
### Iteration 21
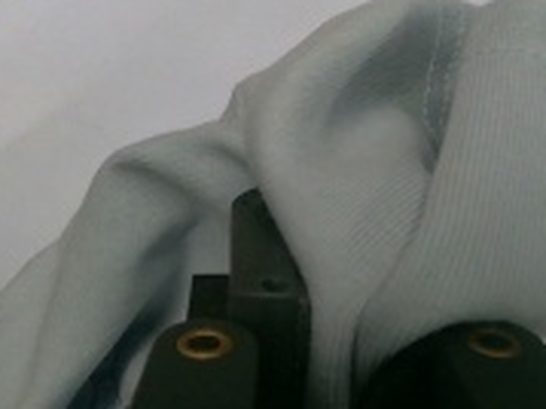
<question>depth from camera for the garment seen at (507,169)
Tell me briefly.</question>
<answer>Estimated at 9.2 cm.</answer>
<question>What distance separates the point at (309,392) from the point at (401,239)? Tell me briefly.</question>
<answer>The distance is about 2.3 cm.</answer>

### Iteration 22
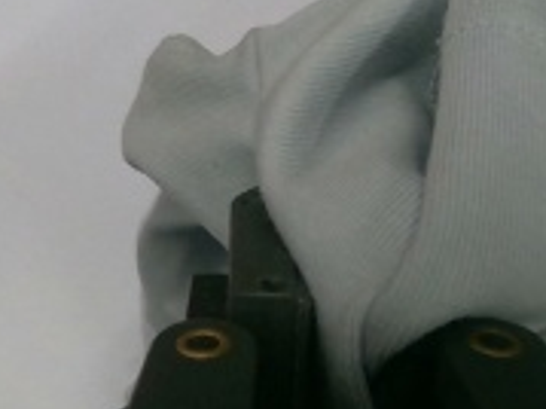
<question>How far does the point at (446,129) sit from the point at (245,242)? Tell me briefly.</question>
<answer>I get 3.1 cm.</answer>
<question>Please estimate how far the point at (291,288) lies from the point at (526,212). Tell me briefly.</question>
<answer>Roughly 3.1 cm.</answer>

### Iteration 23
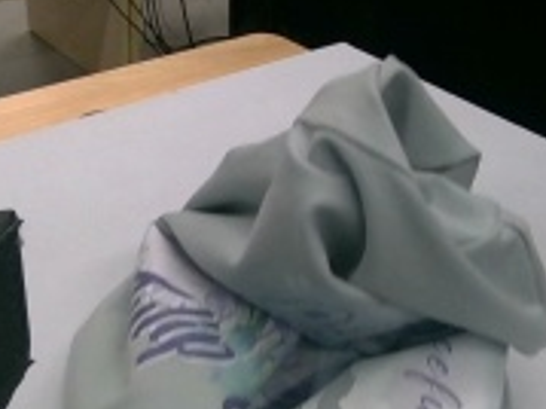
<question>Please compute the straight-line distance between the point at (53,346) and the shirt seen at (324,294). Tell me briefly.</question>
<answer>About 14.3 cm.</answer>
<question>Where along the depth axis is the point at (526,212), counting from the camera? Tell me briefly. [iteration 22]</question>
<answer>It's roughly 8.5 cm from the lens.</answer>
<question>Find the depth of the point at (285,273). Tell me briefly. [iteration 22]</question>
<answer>About 8.8 cm from the camera.</answer>
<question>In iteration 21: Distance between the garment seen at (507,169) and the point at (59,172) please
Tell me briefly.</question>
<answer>It comes to 31.0 cm.</answer>
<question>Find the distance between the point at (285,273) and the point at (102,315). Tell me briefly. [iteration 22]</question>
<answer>Close to 26.1 cm.</answer>
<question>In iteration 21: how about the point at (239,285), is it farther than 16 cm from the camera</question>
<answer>no</answer>
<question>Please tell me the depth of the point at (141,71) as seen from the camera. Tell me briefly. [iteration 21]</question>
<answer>About 37.2 cm from the camera.</answer>
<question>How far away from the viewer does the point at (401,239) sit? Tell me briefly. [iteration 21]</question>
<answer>I'd say 8.9 cm.</answer>
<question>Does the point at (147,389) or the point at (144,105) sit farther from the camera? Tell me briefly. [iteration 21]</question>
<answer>The point at (144,105).</answer>
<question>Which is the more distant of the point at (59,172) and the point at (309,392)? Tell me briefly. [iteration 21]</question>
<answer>That would be the point at (59,172).</answer>
